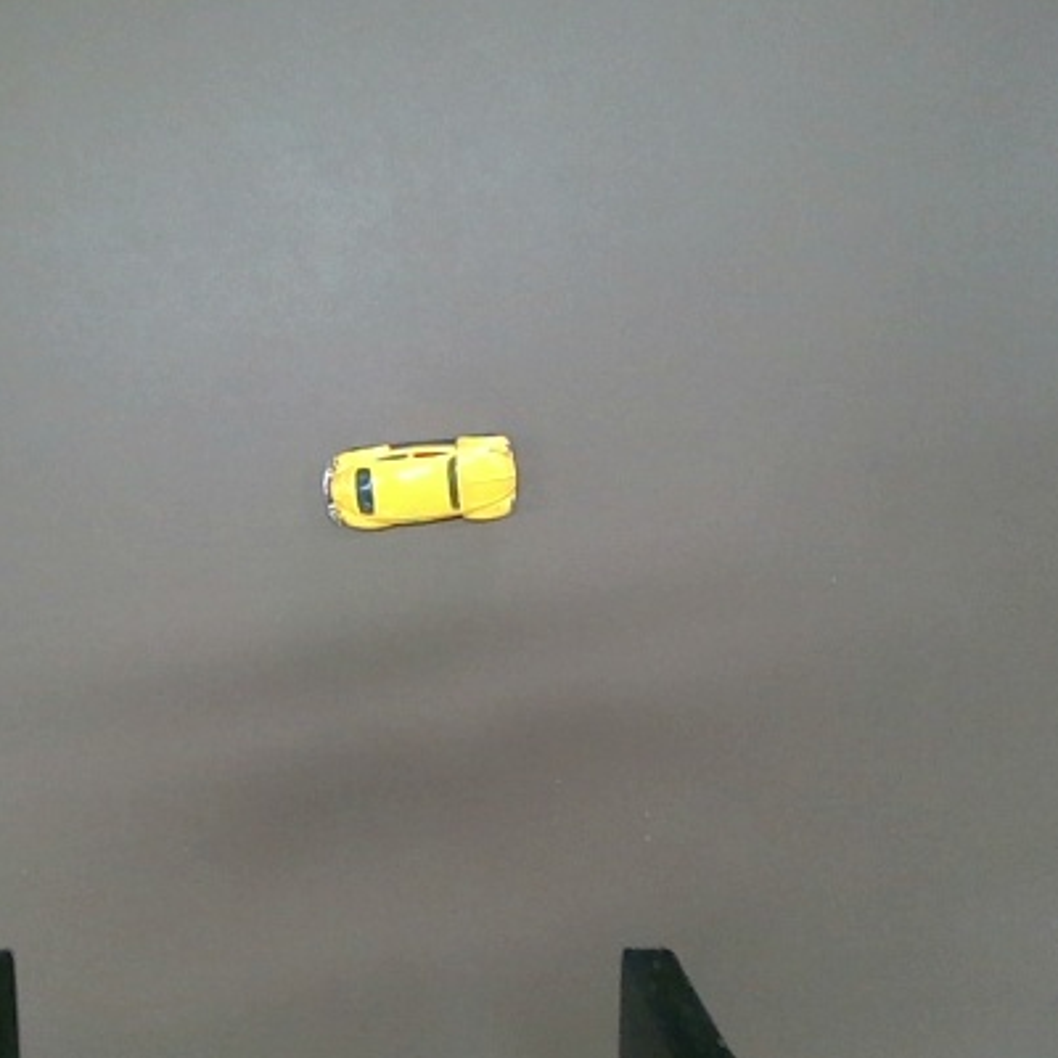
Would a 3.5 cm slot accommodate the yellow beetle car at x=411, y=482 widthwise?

No

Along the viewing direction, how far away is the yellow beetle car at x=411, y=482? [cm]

57.1 cm, roughly.

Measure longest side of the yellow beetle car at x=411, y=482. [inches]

4.3 in or so.

